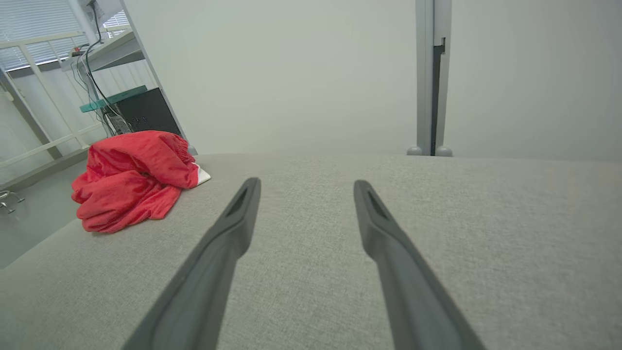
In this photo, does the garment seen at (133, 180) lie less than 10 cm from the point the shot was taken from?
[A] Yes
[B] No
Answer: B
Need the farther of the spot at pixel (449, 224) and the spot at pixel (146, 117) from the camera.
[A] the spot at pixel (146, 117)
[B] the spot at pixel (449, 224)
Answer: A
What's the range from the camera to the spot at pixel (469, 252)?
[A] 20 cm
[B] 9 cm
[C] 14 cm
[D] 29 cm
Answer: A
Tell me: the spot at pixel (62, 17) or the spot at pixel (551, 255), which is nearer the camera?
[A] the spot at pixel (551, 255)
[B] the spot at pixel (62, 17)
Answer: A
